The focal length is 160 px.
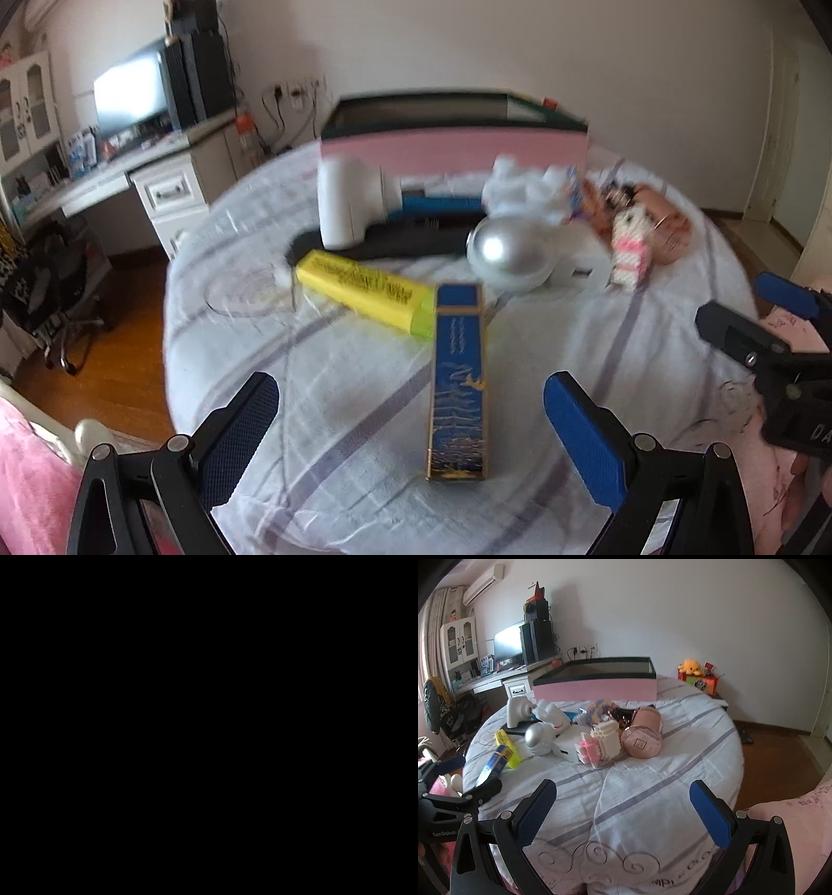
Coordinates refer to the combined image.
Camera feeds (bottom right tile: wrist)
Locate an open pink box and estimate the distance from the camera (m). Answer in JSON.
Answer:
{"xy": [596, 686], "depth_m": 0.311}

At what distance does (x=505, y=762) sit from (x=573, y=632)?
1458 mm

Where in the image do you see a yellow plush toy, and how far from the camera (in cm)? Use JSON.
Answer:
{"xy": [692, 666], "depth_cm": 107.8}

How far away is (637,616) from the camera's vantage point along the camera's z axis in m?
1.06

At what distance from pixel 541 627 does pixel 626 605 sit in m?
0.74

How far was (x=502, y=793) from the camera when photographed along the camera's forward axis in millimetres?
139

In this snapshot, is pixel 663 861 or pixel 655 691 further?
pixel 655 691

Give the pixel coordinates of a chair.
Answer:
(439, 704)

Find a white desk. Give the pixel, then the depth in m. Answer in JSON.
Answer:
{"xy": [495, 680], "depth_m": 0.969}

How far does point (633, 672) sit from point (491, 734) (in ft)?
1.03

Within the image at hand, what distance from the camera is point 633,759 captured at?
181 mm

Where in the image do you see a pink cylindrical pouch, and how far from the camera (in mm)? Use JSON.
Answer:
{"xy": [645, 735], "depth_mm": 174}

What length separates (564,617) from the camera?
1108 mm

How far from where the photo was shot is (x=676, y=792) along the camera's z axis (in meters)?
0.14

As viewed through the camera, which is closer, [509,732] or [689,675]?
[509,732]

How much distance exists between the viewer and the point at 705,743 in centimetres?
19.6

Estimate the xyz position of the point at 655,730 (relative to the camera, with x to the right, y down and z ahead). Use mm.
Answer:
(38, -6, 177)

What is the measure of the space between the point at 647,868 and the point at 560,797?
102mm

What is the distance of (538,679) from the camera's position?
13.17 inches

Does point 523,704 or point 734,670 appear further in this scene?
point 734,670

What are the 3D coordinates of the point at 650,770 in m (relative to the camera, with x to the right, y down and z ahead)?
(0.030, 0.037, 0.165)

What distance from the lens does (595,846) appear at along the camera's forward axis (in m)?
0.10
